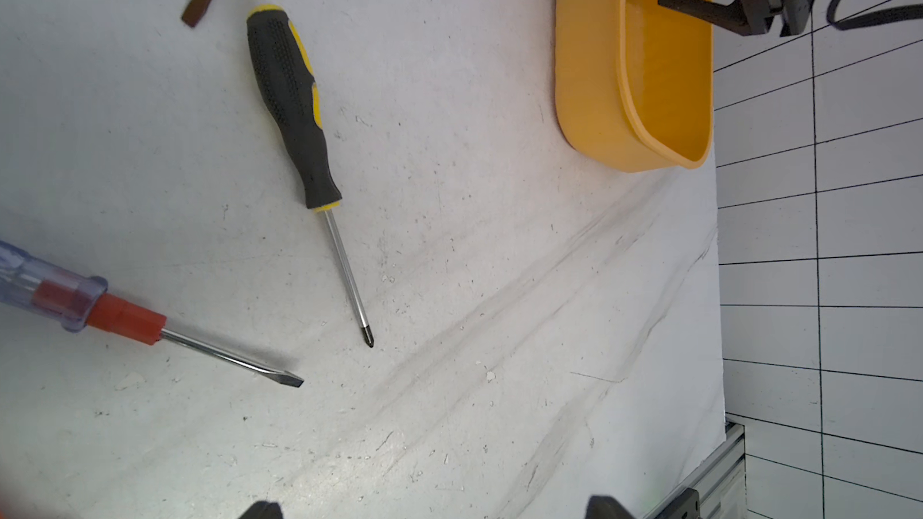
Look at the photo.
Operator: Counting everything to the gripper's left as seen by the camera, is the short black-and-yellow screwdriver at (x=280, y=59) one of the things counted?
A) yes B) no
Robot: A
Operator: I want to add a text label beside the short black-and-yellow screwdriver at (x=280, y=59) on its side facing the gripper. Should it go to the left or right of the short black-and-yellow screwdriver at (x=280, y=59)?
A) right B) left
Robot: A
